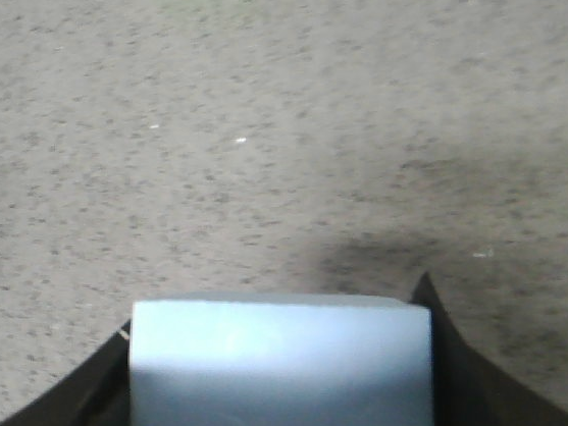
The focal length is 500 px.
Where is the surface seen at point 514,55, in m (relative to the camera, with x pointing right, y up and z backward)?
(0.100, 0.068, -0.223)

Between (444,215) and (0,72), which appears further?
(0,72)

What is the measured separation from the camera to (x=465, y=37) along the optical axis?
0.748 ft

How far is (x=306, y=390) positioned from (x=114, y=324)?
15.8 centimetres

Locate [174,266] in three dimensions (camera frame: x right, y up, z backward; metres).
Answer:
(-0.050, -0.025, -0.230)

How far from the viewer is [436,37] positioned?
0.230 m

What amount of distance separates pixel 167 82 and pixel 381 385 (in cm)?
19.9

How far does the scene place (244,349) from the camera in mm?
96

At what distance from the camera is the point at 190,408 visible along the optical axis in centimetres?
9.4

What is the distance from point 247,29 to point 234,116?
46mm

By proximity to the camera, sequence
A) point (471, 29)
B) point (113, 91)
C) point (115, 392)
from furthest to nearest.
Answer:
point (113, 91) → point (471, 29) → point (115, 392)

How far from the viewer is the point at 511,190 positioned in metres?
0.212

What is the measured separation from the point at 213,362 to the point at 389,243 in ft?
0.439

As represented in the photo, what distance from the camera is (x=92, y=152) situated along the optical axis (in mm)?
249

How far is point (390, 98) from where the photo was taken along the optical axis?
0.749 ft

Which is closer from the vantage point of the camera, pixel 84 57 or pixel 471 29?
pixel 471 29

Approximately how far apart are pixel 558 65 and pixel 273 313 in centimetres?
18.8

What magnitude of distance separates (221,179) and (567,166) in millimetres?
146

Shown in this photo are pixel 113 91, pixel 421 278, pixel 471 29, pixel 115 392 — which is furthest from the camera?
pixel 113 91

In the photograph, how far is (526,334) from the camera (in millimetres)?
200

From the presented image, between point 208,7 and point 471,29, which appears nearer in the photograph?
point 471,29

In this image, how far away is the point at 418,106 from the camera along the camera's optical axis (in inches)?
8.87

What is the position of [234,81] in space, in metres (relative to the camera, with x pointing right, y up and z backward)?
(-0.024, 0.064, -0.244)
